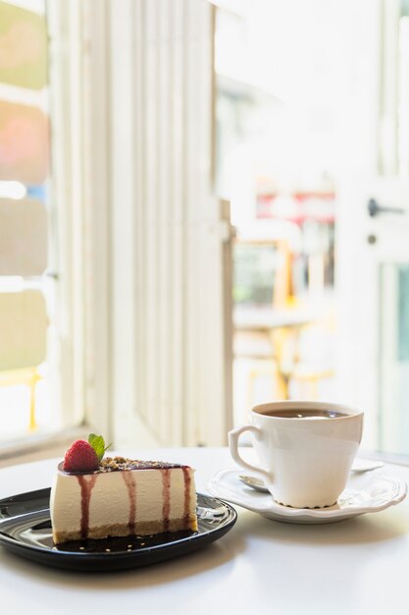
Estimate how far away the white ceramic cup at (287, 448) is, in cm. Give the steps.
Edges: (228, 439), (362, 439)
Real span across the view ≈ 12.2 cm
Span in the image = 362 - 228 = 134 px
Focal length ≈ 770 px
Distance from the camera = focal length · real span / span in the image = 770 · 12.2 / 134 = 70.1 cm
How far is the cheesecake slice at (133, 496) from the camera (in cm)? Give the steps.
Edges: (50, 491), (196, 491)
Real span across the view ≈ 12.5 cm
Span in the image = 196 - 50 = 146 px
Distance from the camera = focal length · real span / span in the image = 770 · 12.5 / 146 = 65.9 cm
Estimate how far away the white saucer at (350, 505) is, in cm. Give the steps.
Edges: (210, 491), (408, 491)
Real span across the view ≈ 19.0 cm
Span in the image = 408 - 210 = 198 px
Distance from the camera = focal length · real span / span in the image = 770 · 19.0 / 198 = 73.9 cm
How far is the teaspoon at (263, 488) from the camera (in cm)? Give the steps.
Edges: (244, 484), (382, 467)
Real span across the view ≈ 14.8 cm
Span in the image = √((382 - 244)² + (484 - 467)²) = 139 px
Distance from the camera = focal length · real span / span in the image = 770 · 14.8 / 139 = 82.0 cm
